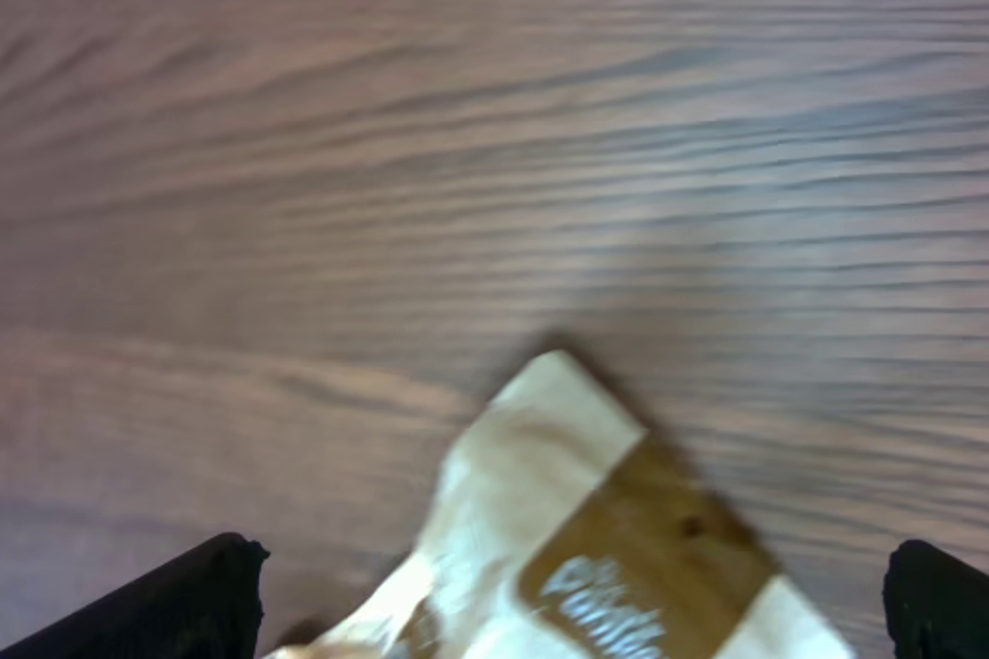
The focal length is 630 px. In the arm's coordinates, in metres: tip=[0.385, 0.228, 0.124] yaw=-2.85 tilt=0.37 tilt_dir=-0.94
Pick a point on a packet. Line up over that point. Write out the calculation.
Packet: at (586, 577)
Going straight down, the gripper lands at: (636, 408)
Error right in the image ≈ -0.013 m
Error up in the image ≈ -0.047 m
Image right, in the arm's axes = (cos(yaw), sin(yaw)) = (cos(-2.85), sin(-2.85)) = (-0.958, -0.287)
Image up, in the arm's axes = (-sin(yaw), cos(yaw)) = (0.287, -0.958)
Move = error right · image right + error up · image up = -0.013 · (-0.958, -0.287) + (-0.047) · (0.287, -0.958) = (-0.001, 0.049) m
Goal = tip + move = (0.385, 0.228) + (-0.001, 0.049) = (0.384, 0.277) m
Distance to move = √((-0.001)² + 0.049²) = 0.049 m
Lined up to begin with (within 0.02 m)? 0.049 ≥ 0.02, so no
